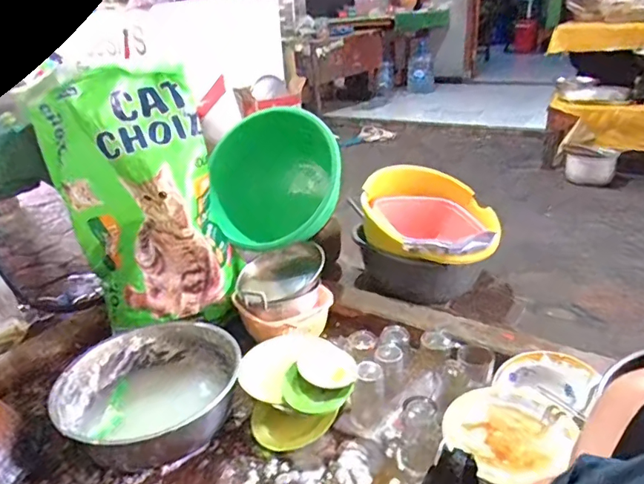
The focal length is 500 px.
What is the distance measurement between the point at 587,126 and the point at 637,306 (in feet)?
4.45

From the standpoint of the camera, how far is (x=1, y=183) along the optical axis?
118.4 cm

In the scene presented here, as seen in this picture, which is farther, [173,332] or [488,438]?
[173,332]

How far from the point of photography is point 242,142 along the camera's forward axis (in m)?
1.76

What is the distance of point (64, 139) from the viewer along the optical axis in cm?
114.5

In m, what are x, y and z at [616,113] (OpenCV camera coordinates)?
(1.398, -0.610, 2.356)

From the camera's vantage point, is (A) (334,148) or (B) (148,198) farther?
(A) (334,148)

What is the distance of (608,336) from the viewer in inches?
55.36

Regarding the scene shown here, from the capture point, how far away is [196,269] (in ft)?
3.99

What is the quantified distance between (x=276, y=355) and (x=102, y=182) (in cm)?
57.8

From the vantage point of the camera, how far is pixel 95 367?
111.4cm

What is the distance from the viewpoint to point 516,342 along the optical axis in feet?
3.83

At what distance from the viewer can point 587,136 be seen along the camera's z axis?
2.47 m

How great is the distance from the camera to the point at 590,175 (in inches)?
87.01

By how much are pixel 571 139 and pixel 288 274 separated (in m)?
1.94

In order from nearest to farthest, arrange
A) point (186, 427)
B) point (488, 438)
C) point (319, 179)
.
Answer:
1. point (488, 438)
2. point (186, 427)
3. point (319, 179)

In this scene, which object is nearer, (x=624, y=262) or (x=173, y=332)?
(x=173, y=332)

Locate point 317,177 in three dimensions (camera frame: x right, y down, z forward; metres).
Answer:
(-0.016, -0.207, 1.604)

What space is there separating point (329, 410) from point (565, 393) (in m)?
0.48

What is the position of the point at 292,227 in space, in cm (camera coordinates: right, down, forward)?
(-12.0, -5.9, 204.1)

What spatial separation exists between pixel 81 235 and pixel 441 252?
935 mm

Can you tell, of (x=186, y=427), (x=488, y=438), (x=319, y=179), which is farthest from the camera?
(x=319, y=179)

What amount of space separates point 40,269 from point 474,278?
163.0cm
